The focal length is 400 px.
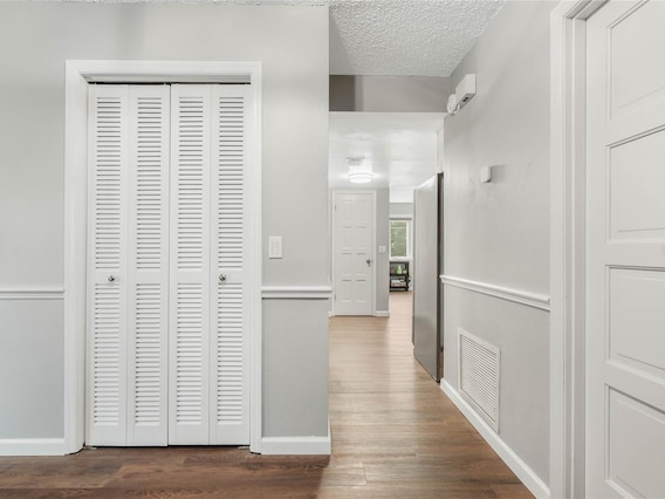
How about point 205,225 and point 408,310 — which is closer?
point 205,225

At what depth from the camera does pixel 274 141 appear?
85.3 inches

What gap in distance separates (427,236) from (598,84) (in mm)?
2292

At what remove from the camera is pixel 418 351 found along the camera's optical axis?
404cm

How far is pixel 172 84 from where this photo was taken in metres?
2.22

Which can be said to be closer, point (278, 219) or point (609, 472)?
point (609, 472)

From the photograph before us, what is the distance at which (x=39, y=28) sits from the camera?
2130 mm

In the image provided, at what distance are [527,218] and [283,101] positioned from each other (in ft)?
4.59

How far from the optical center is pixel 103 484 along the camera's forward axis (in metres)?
1.88

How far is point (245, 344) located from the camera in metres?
2.20

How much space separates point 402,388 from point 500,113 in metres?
2.19

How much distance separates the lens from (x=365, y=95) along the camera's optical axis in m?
3.18

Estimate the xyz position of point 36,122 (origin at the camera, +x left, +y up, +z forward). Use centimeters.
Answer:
(161, 69, 214)

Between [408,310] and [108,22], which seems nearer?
[108,22]

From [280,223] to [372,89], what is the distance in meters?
1.64

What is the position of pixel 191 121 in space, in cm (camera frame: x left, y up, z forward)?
(79, 72, 221)

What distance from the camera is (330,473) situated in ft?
6.54

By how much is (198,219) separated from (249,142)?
0.52 metres

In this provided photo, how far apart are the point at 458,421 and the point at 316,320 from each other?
126 centimetres

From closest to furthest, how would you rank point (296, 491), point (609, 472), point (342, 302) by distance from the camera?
point (609, 472)
point (296, 491)
point (342, 302)

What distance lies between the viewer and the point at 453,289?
3004 mm

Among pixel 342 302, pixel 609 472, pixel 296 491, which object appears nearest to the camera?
pixel 609 472

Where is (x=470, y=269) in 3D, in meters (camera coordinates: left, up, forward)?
(-0.92, -0.14, 2.67)
